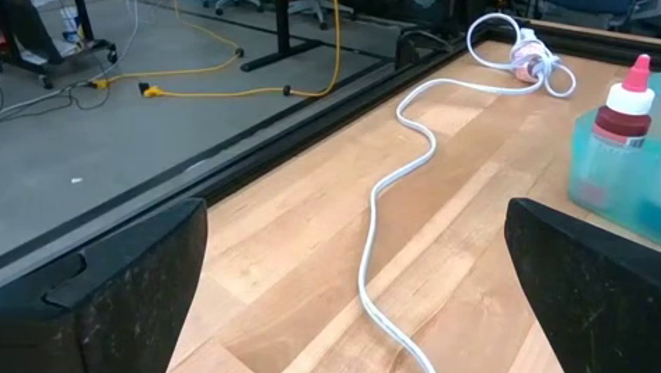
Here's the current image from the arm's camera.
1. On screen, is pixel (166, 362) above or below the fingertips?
Pixel (166, 362) appears below the fingertips in the photo.
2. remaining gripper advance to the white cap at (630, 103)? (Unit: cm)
Roughly 21.2 cm ahead of the tips.
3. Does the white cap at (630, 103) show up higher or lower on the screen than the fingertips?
In the image, the white cap at (630, 103) appears higher than the fingertips.
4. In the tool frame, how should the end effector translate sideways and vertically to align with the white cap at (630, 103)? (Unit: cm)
You'd move 20.9 cm right and 2.6 cm down.
